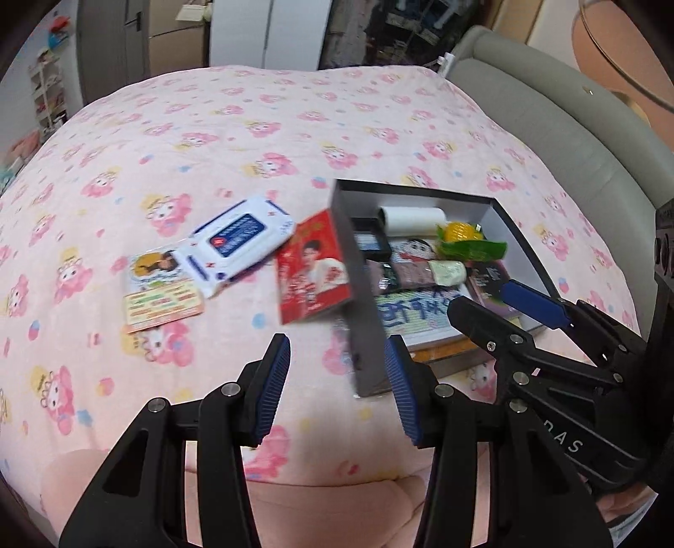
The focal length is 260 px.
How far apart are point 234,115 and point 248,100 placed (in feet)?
0.418

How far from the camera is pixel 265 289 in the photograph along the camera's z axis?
12.14 inches

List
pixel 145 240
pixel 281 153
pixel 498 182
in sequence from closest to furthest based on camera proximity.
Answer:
1. pixel 145 240
2. pixel 281 153
3. pixel 498 182

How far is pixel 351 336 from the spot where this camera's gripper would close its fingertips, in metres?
0.144

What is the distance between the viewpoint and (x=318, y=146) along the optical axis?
19.91 inches

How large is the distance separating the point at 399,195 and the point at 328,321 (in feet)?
0.634

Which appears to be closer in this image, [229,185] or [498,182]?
[229,185]

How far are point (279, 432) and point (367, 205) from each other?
29.6 centimetres

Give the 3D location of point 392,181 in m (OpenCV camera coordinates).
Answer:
(0.115, -0.186, 0.489)

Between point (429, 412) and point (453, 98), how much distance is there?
1.211 m

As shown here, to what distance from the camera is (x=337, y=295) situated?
268 millimetres

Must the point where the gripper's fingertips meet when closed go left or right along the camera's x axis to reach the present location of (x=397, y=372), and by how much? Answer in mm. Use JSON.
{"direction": "right", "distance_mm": 24}

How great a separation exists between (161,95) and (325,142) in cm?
67.8

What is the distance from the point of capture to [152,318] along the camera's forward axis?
246 millimetres

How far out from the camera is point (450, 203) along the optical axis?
0.368 m

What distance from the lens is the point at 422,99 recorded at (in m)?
0.770

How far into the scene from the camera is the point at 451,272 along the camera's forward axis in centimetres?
30.5

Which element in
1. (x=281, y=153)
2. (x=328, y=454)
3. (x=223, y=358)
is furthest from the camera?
(x=281, y=153)

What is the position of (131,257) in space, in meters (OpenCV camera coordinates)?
(-0.284, -0.024, 0.279)

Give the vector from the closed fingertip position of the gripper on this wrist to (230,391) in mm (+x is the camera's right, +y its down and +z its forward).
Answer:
(-35, 4, -56)

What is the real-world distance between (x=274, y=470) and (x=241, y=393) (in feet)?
0.694

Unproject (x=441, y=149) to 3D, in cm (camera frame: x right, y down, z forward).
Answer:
(28.0, -33.1, 58.6)

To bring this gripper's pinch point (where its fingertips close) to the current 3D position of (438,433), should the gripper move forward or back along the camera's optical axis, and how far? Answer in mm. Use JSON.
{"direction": "back", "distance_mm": 68}

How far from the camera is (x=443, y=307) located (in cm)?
29.8

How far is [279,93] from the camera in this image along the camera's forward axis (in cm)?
67.9

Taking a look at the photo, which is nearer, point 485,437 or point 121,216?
point 485,437

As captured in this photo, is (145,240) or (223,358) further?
(145,240)
